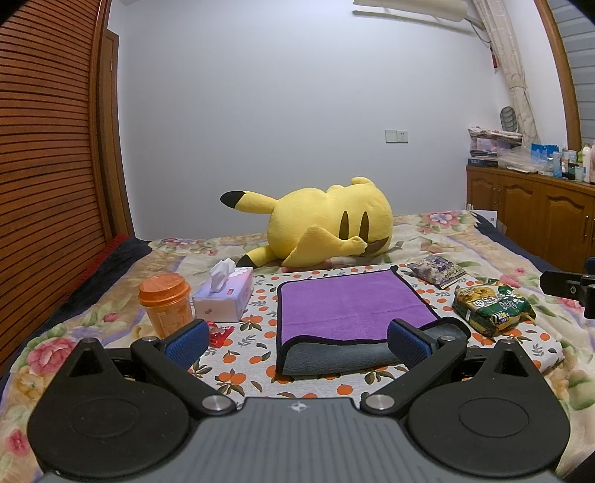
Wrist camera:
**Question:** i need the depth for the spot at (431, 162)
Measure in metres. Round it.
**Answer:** 1.8 m

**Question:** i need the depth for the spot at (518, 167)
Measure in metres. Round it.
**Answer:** 1.2 m

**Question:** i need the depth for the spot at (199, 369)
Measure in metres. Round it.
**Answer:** 0.4 m

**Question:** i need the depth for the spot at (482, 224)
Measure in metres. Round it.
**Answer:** 1.0 m

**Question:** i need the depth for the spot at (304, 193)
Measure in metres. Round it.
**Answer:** 0.8 m

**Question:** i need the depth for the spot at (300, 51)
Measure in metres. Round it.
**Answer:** 1.5 m

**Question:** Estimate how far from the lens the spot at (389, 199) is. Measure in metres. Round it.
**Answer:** 1.9 m

